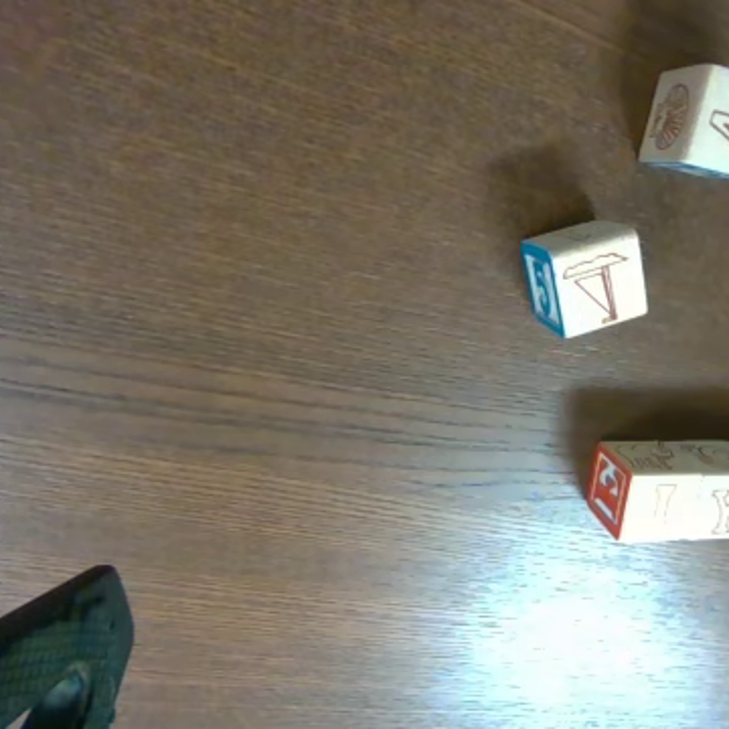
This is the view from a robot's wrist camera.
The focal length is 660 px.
**Question:** Across the image, toward the pale block @ <713, 112>, which way does the line drawing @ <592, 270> need to go? Left or right?
**Answer:** right

**Question:** As seen in this image, should the gripper go up or down to move away from the pale block @ <713, 112>?
**Answer:** down

**Question:** Considering only the image's vertical axis, to reach the pale block @ <713, 112>, which way does the line drawing need to move?
**Answer:** up

**Question:** If the gripper moves 20 cm forward, will its fingertips overshoot the line drawing? Write 1 for yes and 0 for no.
**Answer:** 1

